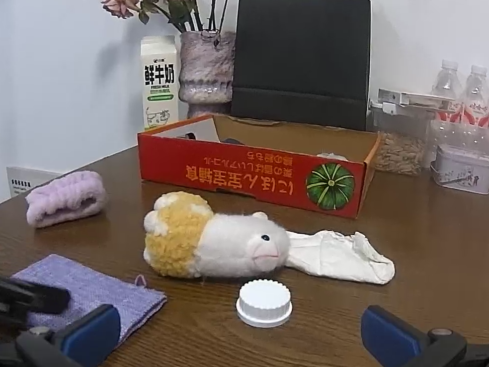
The white cap at column 264, row 301 is roughly 4 cm across.
distance from the red box at column 270, row 161 to the plush toy at column 187, row 240 is roughly 20 cm
Between the plush toy at column 187, row 240 and the red box at column 270, row 161, the more distant from the lens is the red box.
